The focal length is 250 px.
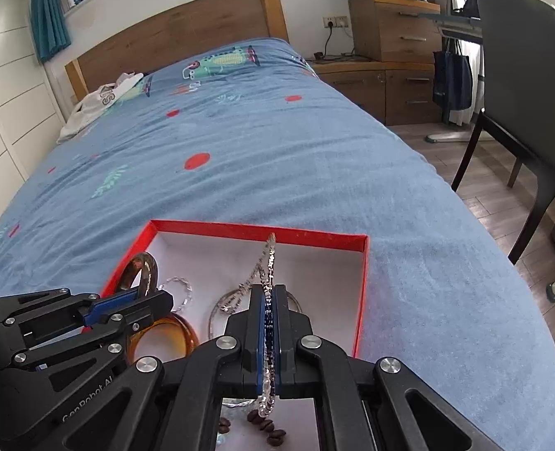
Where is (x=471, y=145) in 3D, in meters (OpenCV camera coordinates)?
(0.709, -0.290, 0.693)

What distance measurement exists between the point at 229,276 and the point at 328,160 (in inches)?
7.46

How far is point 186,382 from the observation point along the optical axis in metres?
0.057

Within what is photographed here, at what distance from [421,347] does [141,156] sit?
0.540m

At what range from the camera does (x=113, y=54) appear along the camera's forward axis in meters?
1.154

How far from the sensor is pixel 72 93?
4.255ft

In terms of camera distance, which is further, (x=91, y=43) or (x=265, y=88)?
(x=91, y=43)

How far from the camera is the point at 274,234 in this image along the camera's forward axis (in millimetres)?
187

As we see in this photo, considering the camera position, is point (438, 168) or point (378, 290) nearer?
point (378, 290)

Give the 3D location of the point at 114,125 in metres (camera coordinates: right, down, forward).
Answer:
(-0.613, -0.382, 0.767)

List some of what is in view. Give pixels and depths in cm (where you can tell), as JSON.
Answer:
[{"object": "dark tortoiseshell bangle", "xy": [144, 265]}, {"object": "red box", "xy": [262, 230], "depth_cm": 19.0}, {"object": "silver chain necklace", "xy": [271, 255]}, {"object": "dark bead bracelet", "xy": [277, 437]}]

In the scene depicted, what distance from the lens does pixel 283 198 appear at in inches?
10.36

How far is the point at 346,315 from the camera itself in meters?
0.161

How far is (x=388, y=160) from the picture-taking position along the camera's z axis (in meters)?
0.298

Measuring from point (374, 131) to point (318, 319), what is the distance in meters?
0.331

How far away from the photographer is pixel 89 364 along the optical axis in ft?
0.239

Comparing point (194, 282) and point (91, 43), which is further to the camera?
point (91, 43)

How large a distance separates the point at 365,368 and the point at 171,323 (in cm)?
16.3
